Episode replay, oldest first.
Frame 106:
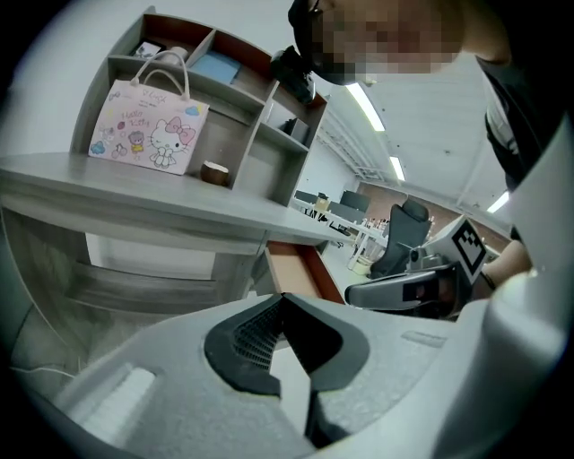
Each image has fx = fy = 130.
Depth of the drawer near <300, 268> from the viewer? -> About 390 millimetres.
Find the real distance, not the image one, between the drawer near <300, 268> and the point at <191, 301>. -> About 477 millimetres.
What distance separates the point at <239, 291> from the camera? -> About 343 millimetres.
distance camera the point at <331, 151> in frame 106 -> About 3996 millimetres.
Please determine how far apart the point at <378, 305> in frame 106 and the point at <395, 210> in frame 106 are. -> About 1186 millimetres.
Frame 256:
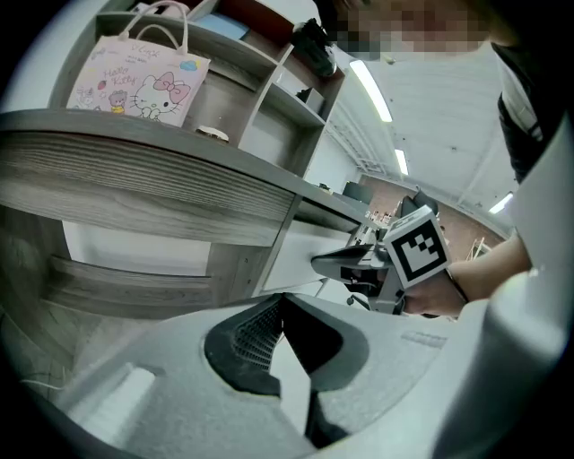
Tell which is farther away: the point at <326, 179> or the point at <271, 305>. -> The point at <326, 179>.
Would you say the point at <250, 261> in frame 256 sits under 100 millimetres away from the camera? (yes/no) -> No.
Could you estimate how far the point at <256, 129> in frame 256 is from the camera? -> About 432 millimetres.
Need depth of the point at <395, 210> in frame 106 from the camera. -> About 936 millimetres.
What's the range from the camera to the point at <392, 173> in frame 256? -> About 3945 millimetres.
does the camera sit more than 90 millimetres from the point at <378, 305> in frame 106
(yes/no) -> Yes.
